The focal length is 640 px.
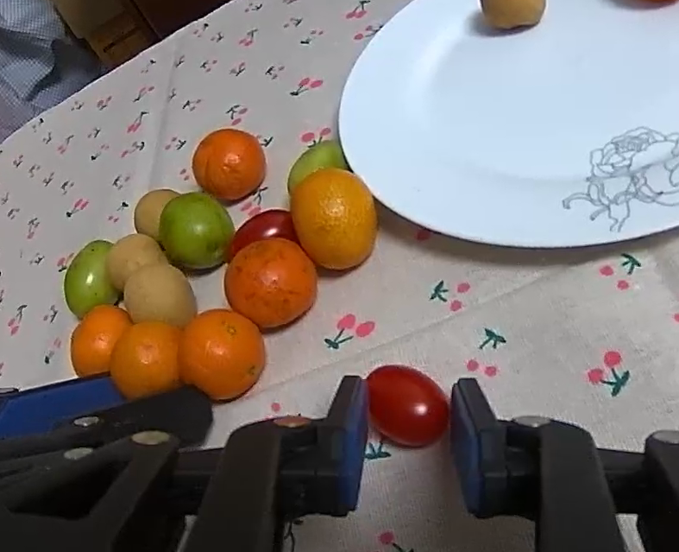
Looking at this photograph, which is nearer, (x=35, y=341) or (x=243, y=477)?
(x=243, y=477)

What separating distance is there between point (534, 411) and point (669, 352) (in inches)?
1.57

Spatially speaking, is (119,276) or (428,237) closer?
(428,237)

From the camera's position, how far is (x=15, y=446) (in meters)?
0.135

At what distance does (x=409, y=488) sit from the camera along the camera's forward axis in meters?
0.168

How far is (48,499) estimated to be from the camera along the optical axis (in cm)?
7.7

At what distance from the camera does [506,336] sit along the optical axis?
18.2 centimetres

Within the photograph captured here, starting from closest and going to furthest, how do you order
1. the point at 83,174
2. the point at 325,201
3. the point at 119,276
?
the point at 325,201, the point at 119,276, the point at 83,174

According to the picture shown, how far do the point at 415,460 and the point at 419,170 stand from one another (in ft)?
0.345

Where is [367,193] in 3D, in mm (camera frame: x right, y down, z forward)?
(10, -29, 223)

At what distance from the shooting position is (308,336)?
220mm

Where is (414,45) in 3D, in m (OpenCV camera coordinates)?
(0.034, -0.106, 0.283)

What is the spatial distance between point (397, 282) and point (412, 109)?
8.2cm

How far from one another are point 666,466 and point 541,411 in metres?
0.087

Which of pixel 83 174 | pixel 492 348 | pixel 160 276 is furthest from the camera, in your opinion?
pixel 83 174

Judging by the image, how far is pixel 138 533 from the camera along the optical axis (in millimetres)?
74

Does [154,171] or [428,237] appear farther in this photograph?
[154,171]

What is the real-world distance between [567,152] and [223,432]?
0.151 meters

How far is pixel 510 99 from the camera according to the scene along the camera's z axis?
241mm

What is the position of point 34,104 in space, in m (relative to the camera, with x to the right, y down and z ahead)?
(-0.351, -0.188, 0.654)

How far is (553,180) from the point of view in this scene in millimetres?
203

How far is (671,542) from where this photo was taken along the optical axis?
68 mm

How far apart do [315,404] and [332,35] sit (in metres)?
0.225
